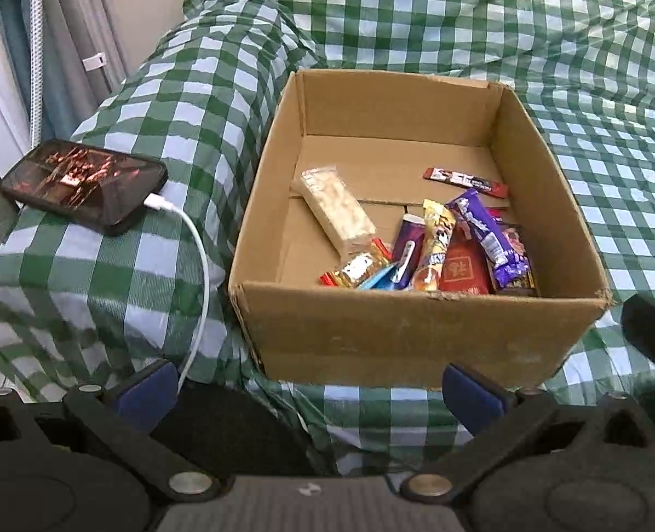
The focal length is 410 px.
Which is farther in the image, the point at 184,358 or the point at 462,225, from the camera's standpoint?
the point at 462,225

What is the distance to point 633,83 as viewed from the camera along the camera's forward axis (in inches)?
24.23

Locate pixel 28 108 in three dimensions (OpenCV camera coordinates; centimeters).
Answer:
(-66.7, -35.6, 68.1)

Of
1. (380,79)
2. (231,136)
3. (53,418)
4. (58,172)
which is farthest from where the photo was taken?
(380,79)

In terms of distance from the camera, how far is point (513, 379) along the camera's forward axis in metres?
0.325

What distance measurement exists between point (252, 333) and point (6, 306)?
0.200m

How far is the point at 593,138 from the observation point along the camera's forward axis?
0.588 meters

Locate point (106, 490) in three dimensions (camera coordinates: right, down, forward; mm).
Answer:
(-35, 36, 51)

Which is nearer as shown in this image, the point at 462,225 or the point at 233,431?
the point at 233,431

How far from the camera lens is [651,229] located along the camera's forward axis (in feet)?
1.493

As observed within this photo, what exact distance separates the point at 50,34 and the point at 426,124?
2.417ft

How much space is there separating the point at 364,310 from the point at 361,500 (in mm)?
212

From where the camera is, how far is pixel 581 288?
0.284 m

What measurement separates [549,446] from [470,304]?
0.177 m

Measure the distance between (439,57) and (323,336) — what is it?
23.45 inches

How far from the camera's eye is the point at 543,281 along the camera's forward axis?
0.359 meters

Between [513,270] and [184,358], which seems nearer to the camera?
[184,358]

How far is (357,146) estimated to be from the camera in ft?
1.732

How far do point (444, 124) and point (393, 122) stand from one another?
70 millimetres

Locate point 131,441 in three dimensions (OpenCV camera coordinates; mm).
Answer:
(-38, 34, 67)

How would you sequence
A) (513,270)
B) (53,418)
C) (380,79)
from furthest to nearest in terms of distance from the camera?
(380,79) > (513,270) > (53,418)

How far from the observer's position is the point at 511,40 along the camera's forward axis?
2.008 ft

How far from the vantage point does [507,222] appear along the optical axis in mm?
430
